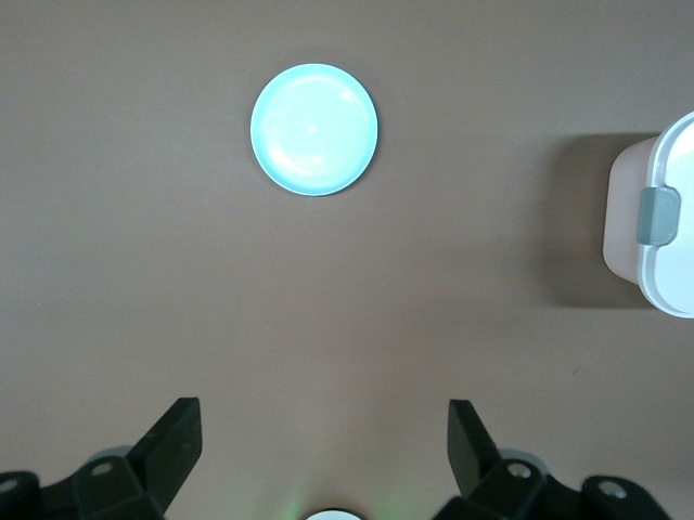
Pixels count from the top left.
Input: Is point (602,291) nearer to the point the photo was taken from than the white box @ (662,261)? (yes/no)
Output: No
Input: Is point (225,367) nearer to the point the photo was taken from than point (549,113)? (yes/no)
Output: No
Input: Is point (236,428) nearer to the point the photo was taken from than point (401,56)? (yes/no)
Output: No
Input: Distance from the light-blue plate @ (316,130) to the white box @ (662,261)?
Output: 18.6 inches
